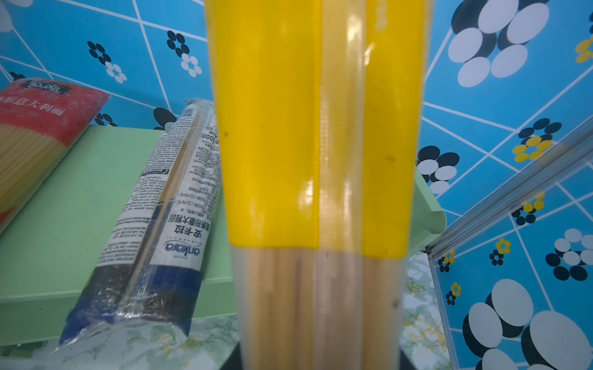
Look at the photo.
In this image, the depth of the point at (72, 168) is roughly 22.7 centimetres.
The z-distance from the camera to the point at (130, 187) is 22.9 centimetres.
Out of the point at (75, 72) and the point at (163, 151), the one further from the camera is the point at (75, 72).
